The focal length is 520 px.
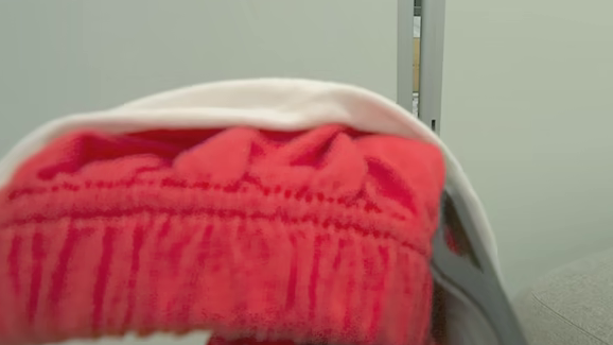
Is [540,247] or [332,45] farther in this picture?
[540,247]

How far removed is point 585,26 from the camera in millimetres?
915

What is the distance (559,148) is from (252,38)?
0.627 meters

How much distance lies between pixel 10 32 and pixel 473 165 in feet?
2.284

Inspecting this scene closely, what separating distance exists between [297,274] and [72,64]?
67.6 cm

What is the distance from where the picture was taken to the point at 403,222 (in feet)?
0.241

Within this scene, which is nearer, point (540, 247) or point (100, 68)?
point (100, 68)

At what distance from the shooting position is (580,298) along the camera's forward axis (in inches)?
22.36

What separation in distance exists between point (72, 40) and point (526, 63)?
2.329ft

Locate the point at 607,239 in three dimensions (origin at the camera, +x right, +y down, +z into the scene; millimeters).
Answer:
(670, 151, 1069)

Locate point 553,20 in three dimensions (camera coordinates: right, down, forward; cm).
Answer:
(45.1, -28.0, 88.8)

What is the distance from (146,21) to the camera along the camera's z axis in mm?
684

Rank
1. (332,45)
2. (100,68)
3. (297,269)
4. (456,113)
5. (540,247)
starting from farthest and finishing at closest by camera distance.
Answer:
(540,247)
(456,113)
(332,45)
(100,68)
(297,269)

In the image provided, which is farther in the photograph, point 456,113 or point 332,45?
point 456,113

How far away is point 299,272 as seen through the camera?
2.67 inches

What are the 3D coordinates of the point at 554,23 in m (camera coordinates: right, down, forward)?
(0.453, -0.274, 0.889)

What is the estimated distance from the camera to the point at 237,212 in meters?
0.071

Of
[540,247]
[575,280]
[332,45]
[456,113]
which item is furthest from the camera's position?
[540,247]

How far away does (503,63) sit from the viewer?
2.861 feet

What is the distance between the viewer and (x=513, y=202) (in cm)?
95.4

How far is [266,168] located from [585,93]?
1048 mm

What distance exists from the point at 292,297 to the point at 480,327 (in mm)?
27

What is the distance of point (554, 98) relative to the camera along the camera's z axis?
0.928 m
